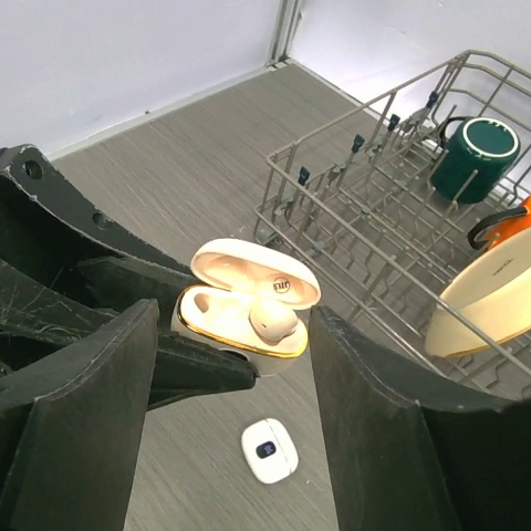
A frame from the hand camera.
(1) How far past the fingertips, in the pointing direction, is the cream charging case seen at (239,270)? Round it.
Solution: ~1 inch
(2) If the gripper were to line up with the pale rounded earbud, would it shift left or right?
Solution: right
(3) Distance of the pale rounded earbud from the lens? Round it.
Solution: ~6 inches
